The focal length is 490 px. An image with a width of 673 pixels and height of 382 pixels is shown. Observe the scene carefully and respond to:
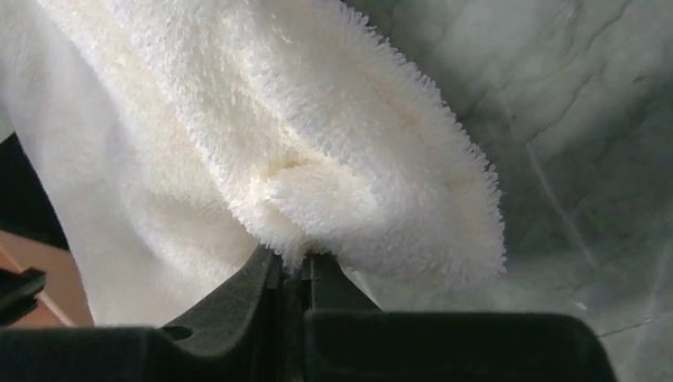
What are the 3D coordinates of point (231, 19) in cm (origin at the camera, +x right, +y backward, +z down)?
(-2.3, -10.3, -3.7)

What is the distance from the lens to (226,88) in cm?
11.3

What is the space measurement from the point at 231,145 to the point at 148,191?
0.05 meters

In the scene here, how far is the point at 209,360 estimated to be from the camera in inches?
1.72

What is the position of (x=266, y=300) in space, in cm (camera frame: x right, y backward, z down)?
(-1.3, -9.2, 2.1)

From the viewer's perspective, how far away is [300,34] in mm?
102

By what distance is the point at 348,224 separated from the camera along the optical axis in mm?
109

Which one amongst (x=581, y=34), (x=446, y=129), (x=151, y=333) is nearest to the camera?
(x=151, y=333)

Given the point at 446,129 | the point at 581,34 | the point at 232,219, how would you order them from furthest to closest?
the point at 232,219 > the point at 446,129 > the point at 581,34

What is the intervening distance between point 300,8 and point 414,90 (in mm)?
30

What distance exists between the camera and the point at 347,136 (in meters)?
0.10

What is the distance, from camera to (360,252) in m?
0.11

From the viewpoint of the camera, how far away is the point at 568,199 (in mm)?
99

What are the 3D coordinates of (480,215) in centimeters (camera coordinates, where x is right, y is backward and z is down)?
(3.1, -10.7, 0.5)

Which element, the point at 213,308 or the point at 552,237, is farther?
the point at 552,237

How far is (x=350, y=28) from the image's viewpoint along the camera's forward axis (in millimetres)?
102

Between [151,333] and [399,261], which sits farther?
[399,261]

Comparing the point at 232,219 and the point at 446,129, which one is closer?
the point at 446,129

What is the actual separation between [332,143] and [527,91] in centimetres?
3.9

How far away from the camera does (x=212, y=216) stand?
0.15 m

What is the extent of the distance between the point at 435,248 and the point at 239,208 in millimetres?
50

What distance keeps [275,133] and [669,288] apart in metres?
0.09
